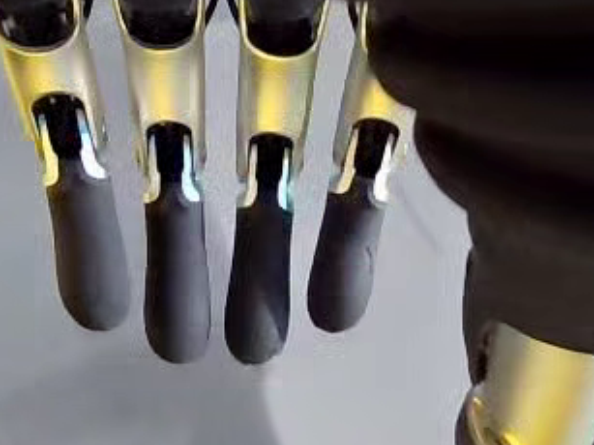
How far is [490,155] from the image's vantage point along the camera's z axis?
0.073 meters

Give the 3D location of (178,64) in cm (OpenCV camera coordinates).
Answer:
(-2.5, -3.3, 12.6)

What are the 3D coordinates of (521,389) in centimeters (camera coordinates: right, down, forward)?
(4.9, 3.7, 12.7)

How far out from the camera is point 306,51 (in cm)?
13.3

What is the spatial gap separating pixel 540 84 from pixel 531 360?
0.070 m

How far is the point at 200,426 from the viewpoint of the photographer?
25.55 inches

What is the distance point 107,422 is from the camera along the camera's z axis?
61.9cm

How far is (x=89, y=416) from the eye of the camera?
61.5cm

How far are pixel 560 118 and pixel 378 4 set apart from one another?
0.025 metres

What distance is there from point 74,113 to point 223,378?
0.576m

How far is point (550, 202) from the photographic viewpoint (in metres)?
0.072

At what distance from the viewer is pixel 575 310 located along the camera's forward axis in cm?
9.5

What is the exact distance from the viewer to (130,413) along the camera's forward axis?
62.9cm

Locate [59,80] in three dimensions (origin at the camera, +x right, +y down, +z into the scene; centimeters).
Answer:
(-4.9, -2.9, 12.4)

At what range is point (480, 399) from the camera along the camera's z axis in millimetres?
145
